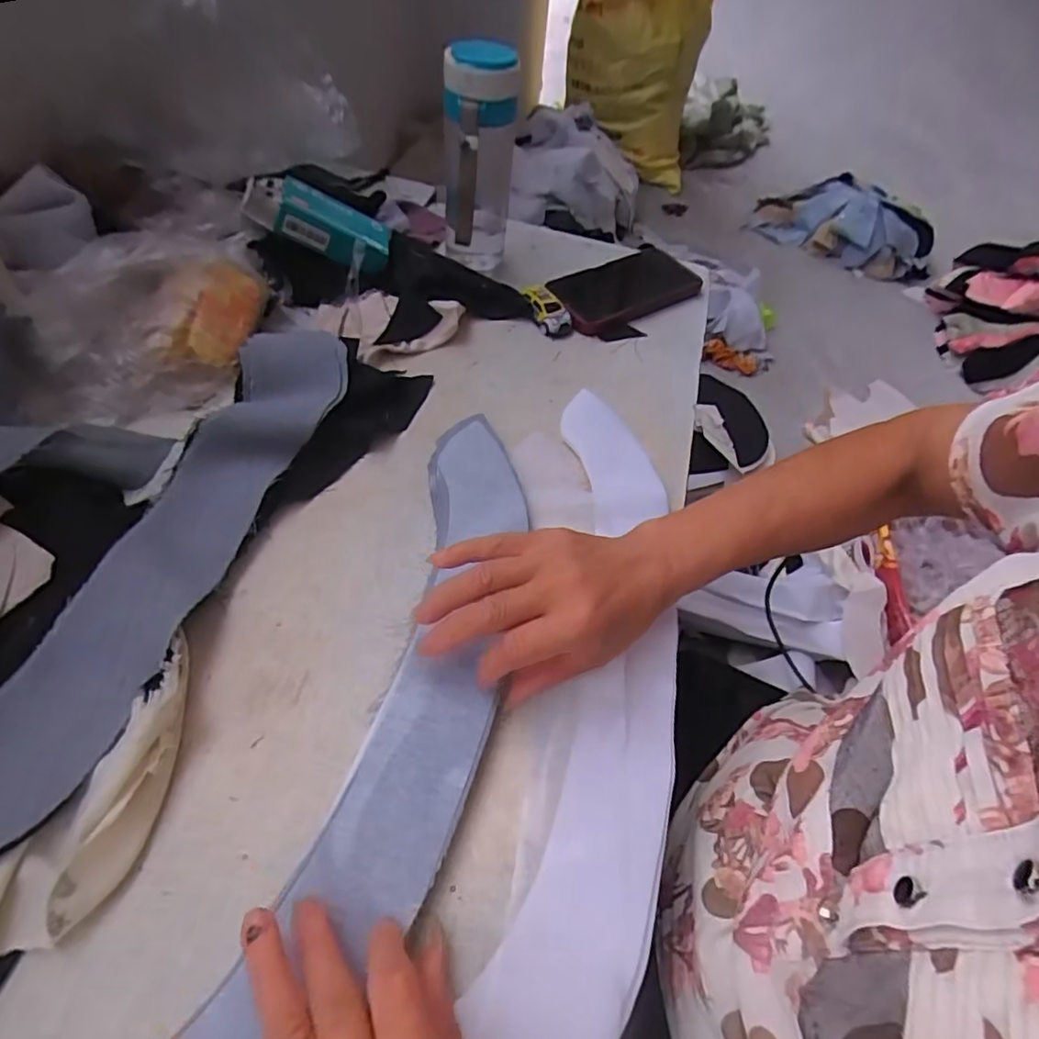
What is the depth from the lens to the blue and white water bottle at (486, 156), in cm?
55.5
